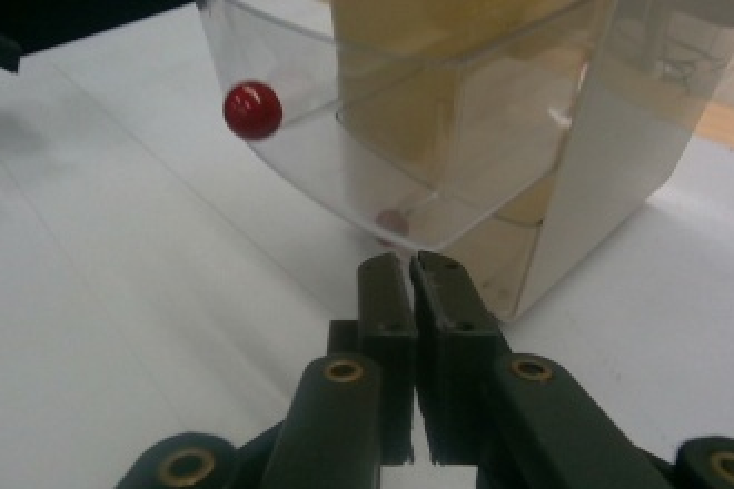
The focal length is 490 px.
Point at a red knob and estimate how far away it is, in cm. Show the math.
Position in the image: (252, 103)
Edges: (225, 111), (281, 111)
Apparent size = 281 − 225 = 56 px
Actual size ≈ 1.6 cm
Distance = focal length × actual size ÷ apparent size = 490 × 1.6 ÷ 56 = 14.0 cm
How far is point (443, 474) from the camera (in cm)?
20.1
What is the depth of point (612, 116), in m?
0.173
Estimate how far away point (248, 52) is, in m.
0.139
